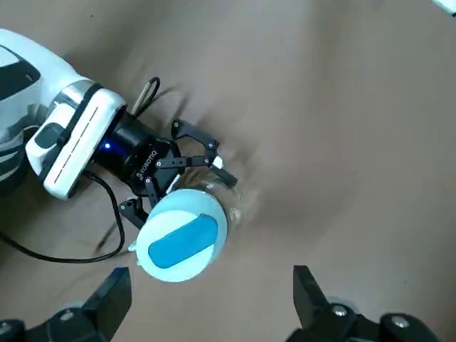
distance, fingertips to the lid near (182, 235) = 0.05 metres.
